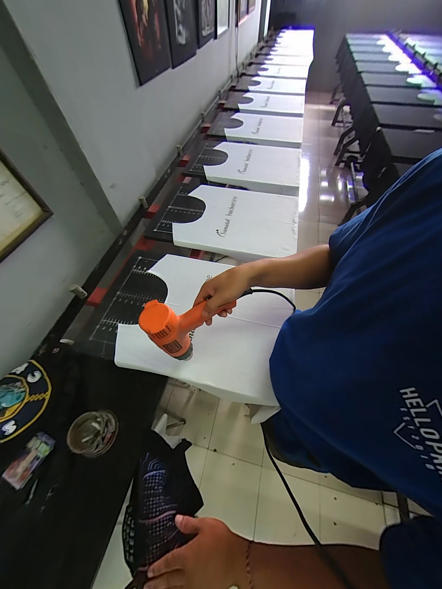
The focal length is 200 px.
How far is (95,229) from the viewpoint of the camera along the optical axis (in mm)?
820

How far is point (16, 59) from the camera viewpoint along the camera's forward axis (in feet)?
1.50

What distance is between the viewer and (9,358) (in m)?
0.58

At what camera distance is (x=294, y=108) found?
1.72 metres

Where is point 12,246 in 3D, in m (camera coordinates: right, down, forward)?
(-0.590, -0.135, 0.572)

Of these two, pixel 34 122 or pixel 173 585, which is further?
pixel 34 122

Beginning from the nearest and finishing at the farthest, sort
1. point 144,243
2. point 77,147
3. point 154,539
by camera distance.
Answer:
point 154,539, point 77,147, point 144,243

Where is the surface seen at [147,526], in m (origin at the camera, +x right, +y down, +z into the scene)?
(-0.141, 0.446, 0.388)

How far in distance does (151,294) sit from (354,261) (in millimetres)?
568

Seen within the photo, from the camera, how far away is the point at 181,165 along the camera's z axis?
1.20 meters

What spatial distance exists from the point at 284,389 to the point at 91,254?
2.823 feet

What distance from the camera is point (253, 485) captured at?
1.09 m

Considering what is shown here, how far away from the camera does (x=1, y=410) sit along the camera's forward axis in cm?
52.4

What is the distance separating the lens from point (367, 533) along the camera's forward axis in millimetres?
1017

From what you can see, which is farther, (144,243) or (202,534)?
(144,243)

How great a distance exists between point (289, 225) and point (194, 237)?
0.40 metres

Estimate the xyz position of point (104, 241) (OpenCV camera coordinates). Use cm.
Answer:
(-49.9, -22.9, 86.5)

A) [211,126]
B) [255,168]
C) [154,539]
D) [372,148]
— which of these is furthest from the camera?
[372,148]

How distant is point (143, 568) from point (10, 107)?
103.3cm

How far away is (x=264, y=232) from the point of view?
2.689ft

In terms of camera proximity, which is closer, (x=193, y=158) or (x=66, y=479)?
(x=66, y=479)

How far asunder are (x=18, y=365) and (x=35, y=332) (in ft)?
0.33

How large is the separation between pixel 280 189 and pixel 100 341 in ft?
3.38
